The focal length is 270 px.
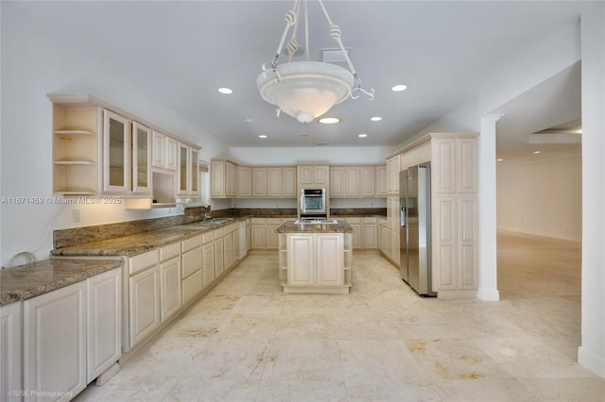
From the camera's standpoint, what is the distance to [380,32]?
2.16 meters

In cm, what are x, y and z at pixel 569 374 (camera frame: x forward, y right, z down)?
(204, 198, 129)

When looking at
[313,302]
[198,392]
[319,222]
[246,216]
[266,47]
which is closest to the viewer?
[198,392]

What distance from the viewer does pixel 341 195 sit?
6664mm

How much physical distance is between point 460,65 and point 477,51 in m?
0.26

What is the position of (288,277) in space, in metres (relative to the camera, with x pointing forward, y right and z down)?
(3.77, -0.19, 1.06)

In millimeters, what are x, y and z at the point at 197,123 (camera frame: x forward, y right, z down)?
(4730, -1816, -1344)

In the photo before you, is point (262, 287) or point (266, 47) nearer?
point (266, 47)

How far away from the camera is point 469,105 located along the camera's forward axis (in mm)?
3682

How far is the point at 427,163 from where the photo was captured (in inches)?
144

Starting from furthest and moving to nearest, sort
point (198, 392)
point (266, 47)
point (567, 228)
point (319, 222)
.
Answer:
point (567, 228) > point (319, 222) > point (266, 47) > point (198, 392)

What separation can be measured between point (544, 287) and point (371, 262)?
2.64 m

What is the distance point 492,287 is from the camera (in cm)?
348

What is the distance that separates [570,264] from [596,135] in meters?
4.47

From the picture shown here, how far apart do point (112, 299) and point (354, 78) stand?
2.28 meters

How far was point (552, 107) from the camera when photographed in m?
3.06

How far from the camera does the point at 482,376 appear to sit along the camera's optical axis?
203 centimetres

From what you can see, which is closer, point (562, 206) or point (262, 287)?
point (262, 287)

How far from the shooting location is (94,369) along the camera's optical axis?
1.87 m

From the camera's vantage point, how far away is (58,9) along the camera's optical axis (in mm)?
1900

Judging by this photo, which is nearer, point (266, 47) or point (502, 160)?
point (266, 47)

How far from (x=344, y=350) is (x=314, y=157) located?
520 centimetres

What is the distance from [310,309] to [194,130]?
3.56 meters
